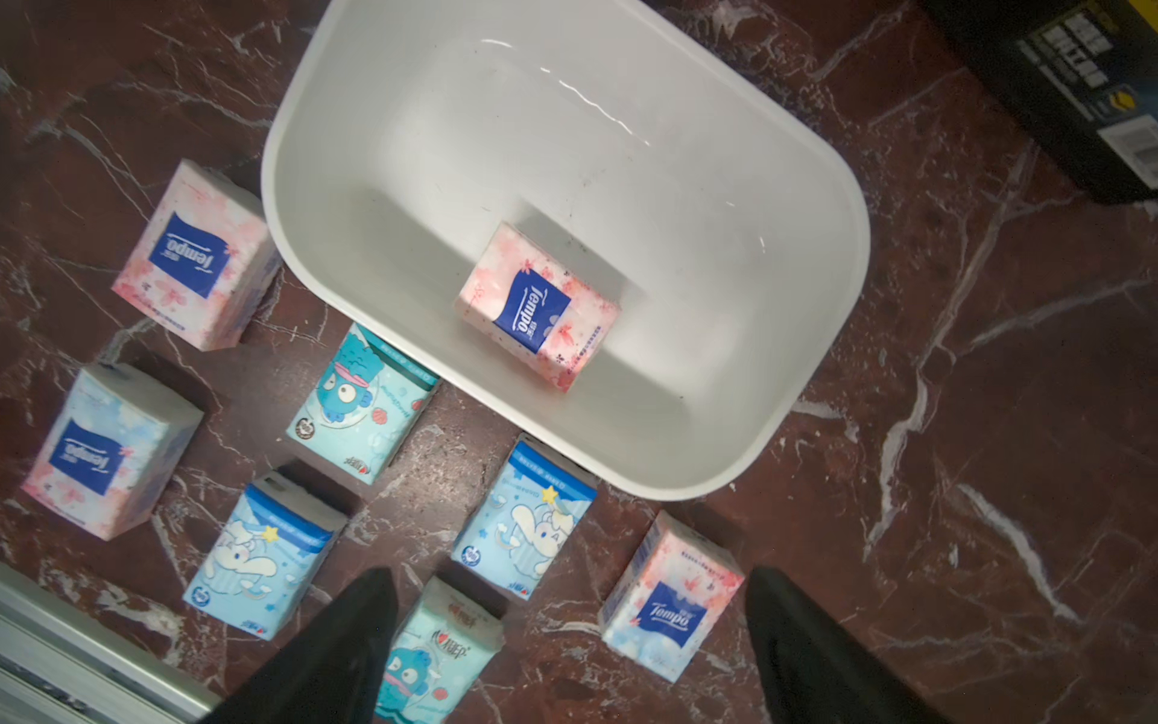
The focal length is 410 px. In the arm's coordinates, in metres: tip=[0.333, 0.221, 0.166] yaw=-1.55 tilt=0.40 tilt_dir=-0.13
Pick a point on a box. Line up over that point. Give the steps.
Box: at (363, 405)
Spot straight below the gripper: (555, 427)
Error right in the image ≈ -0.103 m
Error up in the image ≈ 0.017 m
Image right, in the arm's axes = (cos(yaw), sin(yaw)) = (cos(-1.55), sin(-1.55)) = (0.021, -1.000)
Image up, in the arm's axes = (-sin(yaw), cos(yaw)) = (1.000, 0.021)
Move = error right · image right + error up · image up = -0.103 · (0.021, -1.000) + 0.017 · (1.000, 0.021) = (0.015, 0.103) m
New position = tip + move = (0.333, 0.221) + (0.015, 0.103) = (0.348, 0.324) m
Distance to move = √(0.015² + 0.103²) = 0.104 m
Lined up before moving (within 0.02 m)? 0.104 ≥ 0.02, so no
